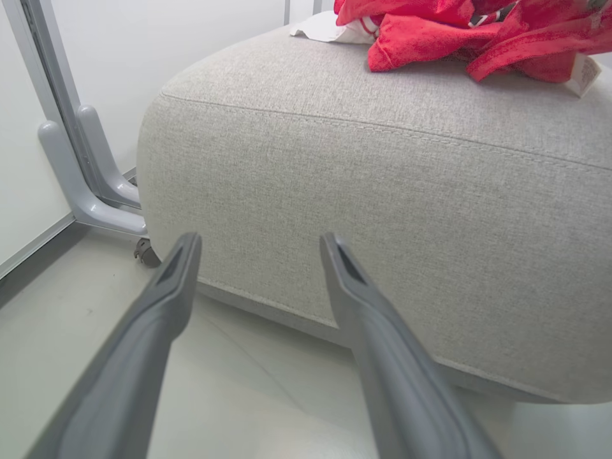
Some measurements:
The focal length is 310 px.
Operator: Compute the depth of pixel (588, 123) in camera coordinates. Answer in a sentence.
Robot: Pixel (588, 123) lies at roughly 0.234 metres from the camera.
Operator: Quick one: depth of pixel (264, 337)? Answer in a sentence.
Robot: The distance from the camera to pixel (264, 337) is 0.460 metres.
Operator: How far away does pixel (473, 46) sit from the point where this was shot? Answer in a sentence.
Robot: In this image, the depth of pixel (473, 46) is roughly 0.254 metres.
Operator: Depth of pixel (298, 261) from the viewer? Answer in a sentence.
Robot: Pixel (298, 261) lies at roughly 0.303 metres from the camera.
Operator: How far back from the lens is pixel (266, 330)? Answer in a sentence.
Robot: The estimated depth of pixel (266, 330) from the camera is 0.468 metres.
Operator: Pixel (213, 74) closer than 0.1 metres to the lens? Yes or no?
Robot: no
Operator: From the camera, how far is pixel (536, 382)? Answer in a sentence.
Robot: Pixel (536, 382) appears at a camera distance of 0.303 metres.
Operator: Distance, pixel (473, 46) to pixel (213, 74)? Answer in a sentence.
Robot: Pixel (473, 46) and pixel (213, 74) sit about 0.229 metres from each other.
